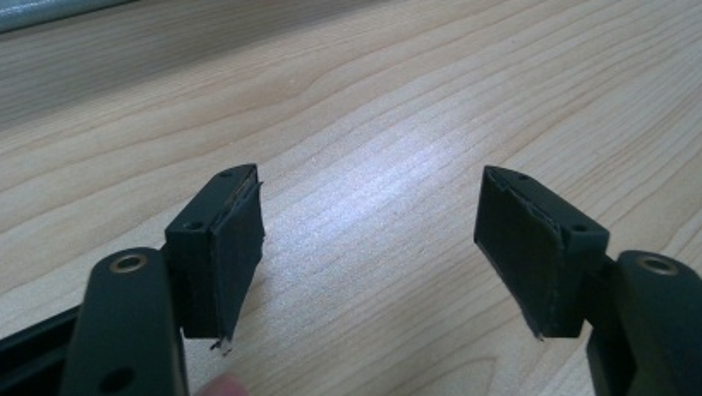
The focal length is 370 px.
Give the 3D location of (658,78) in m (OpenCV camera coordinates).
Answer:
(0.168, -0.066, 0.204)

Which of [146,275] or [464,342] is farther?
[464,342]

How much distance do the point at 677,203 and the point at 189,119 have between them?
0.21m

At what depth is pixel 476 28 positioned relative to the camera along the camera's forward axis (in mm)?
195

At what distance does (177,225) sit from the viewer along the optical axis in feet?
0.23

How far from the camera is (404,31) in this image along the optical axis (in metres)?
0.18

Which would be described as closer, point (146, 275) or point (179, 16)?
point (146, 275)

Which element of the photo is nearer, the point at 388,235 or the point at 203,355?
the point at 203,355

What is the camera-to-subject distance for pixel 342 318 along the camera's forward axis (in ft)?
0.39

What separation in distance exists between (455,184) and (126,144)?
12.5cm

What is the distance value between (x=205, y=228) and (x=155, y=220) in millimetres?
64

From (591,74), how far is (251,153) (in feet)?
0.59

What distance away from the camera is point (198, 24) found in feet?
0.53

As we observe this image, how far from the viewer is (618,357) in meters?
0.06

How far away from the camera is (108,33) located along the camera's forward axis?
5.95 inches

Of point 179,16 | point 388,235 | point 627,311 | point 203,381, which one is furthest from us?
point 179,16

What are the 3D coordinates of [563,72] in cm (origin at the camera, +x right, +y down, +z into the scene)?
(11.0, -6.5, 19.2)

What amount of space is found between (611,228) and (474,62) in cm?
9.7

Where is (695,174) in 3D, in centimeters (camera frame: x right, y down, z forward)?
(16.3, -1.1, 17.7)

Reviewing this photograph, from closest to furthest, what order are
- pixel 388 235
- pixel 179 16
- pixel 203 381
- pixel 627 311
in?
1. pixel 627 311
2. pixel 203 381
3. pixel 388 235
4. pixel 179 16

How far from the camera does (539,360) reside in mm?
125

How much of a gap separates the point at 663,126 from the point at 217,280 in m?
0.22

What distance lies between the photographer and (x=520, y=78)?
18.4 cm
